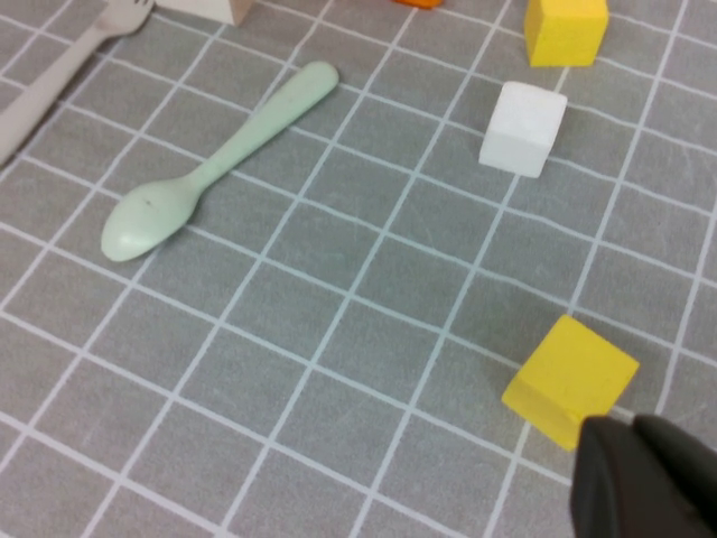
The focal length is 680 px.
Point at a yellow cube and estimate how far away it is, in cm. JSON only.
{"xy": [569, 379], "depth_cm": 26.4}
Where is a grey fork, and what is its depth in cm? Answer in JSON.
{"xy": [44, 79], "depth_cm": 37.8}
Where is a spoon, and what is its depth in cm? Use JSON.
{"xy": [212, 167], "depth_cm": 34.5}
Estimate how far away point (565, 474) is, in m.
0.282
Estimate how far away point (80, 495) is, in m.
0.279
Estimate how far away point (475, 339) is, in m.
0.308
